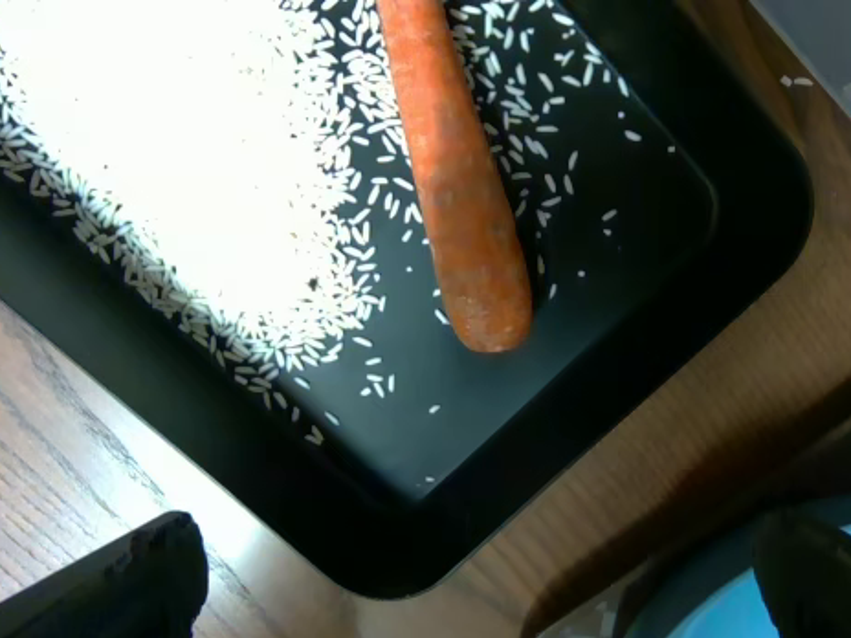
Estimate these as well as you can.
[INFO] gripper nearer the black tray near (x=334, y=497) vs the carrot stick near (x=468, y=220): The carrot stick.
